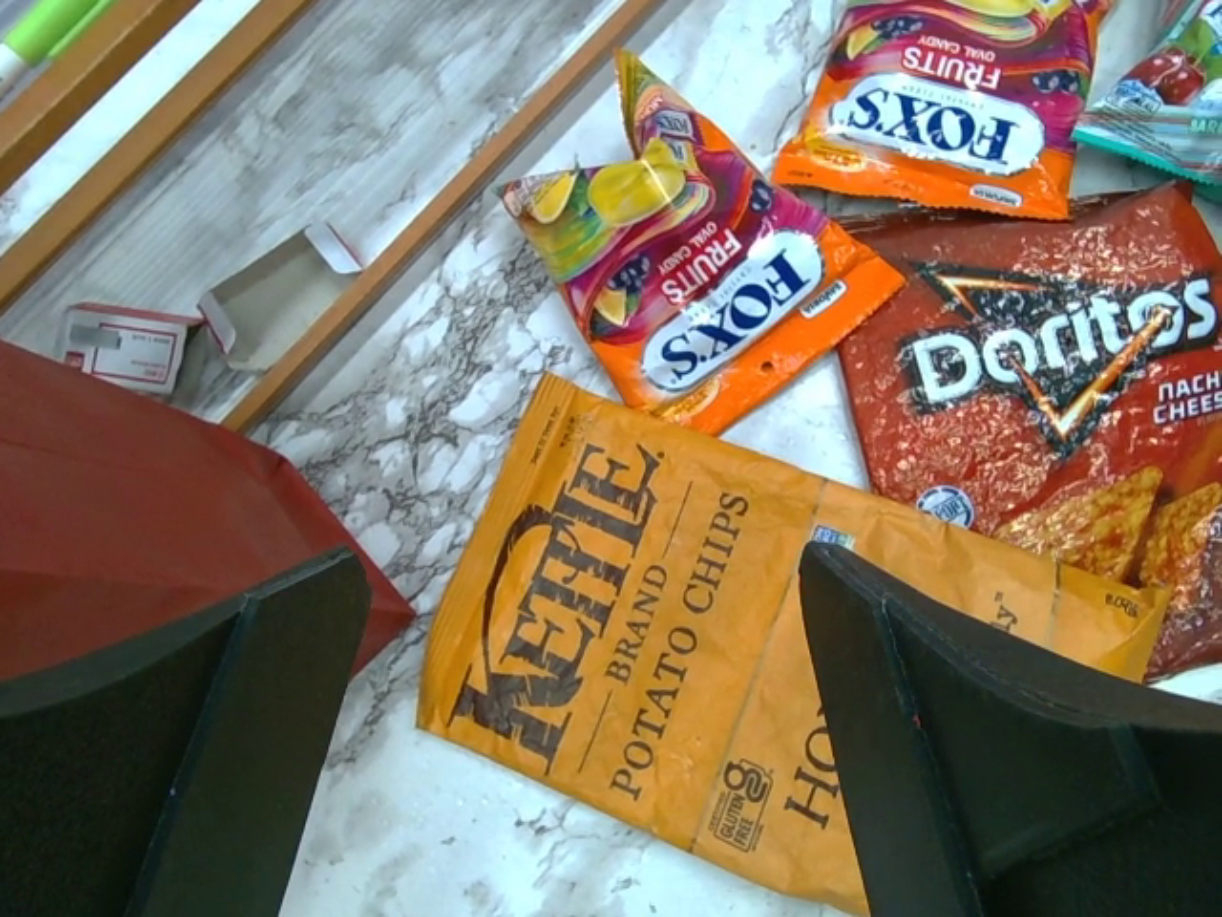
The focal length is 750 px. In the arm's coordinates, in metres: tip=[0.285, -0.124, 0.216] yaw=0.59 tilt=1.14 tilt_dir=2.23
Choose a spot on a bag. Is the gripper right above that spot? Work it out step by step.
Bag: pixel (617, 644)
Going straight down, the gripper lands at: (661, 621)
Gap right in the image: about -0.020 m
Gap up in the image: about -0.010 m
Image right, in the arm's axes = (cos(yaw), sin(yaw)) = (cos(0.59), sin(0.59)) = (0.831, 0.556)
Image up, in the arm's axes = (-sin(yaw), cos(yaw)) = (-0.556, 0.831)
Move = gap right * image right + gap up * image up = -0.020 * (0.831, 0.556) + (-0.010) * (-0.556, 0.831) = (-0.011, -0.019) m
Goal = tip + move = (0.285, -0.124) + (-0.011, -0.019) = (0.274, -0.143) m
Length of the move = sqrt((-0.011)^2 + (-0.019)^2) = 0.022 m
Lined up (within 0.02 m)? 0.022 >= 0.02, so no
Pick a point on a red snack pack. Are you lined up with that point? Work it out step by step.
Red snack pack: pixel (1037, 383)
Going straight down, the gripper lands at: (661, 621)
Gap right in the image: about 0.164 m
Gap up in the image: about 0.095 m
Image right, in the arm's axes = (cos(yaw), sin(yaw)) = (cos(0.59), sin(0.59)) = (0.831, 0.556)
Image up, in the arm's axes = (-sin(yaw), cos(yaw)) = (-0.556, 0.831)
Move = gap right * image right + gap up * image up = 0.164 * (0.831, 0.556) + 0.095 * (-0.556, 0.831) = (0.083, 0.170) m
Goal = tip + move = (0.285, -0.124) + (0.083, 0.170) = (0.368, 0.046) m
Length of the move = sqrt(0.083^2 + 0.170^2) = 0.189 m
Lined up (within 0.02 m)? 0.189 >= 0.02, so no
